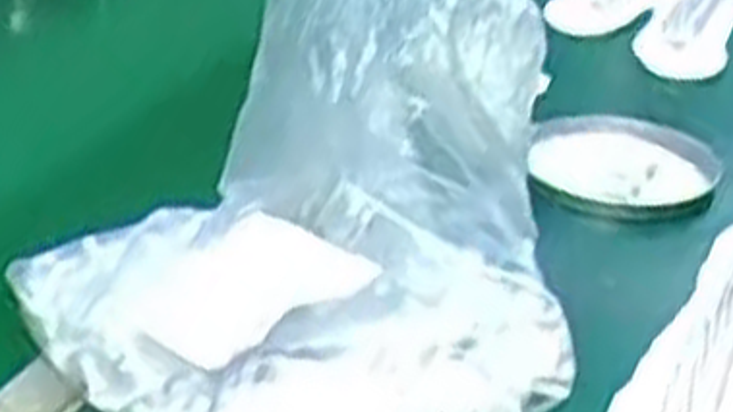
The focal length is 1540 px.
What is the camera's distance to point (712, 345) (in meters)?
0.768

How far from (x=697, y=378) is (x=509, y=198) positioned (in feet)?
0.429

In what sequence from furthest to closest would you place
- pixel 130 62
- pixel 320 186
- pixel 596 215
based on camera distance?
1. pixel 130 62
2. pixel 596 215
3. pixel 320 186

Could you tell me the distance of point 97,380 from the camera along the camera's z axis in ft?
2.350

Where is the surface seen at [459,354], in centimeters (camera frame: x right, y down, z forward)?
(4.5, 7.1, 73.8)

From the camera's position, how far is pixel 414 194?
2.524ft

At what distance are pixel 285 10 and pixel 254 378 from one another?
0.217 metres

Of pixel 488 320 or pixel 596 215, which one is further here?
pixel 596 215

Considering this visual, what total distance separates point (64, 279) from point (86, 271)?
0.011 m

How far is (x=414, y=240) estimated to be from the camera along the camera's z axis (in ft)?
2.492

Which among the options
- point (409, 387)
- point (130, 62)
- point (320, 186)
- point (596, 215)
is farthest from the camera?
point (130, 62)

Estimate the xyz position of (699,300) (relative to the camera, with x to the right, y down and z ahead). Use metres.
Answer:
(0.180, 0.051, 0.827)

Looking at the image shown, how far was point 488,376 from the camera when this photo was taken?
2.422 ft

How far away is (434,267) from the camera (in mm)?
760

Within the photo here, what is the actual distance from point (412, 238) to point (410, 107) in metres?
0.064

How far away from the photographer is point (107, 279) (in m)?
0.751

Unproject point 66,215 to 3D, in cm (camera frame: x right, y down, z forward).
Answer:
(-32.7, 1.1, 170.3)

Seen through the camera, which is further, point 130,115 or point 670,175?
point 130,115

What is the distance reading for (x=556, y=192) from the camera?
3.144ft

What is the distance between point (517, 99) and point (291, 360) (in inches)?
8.46

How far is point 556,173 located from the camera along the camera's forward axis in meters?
0.986

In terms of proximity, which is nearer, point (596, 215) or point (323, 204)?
point (323, 204)

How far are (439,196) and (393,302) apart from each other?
64mm
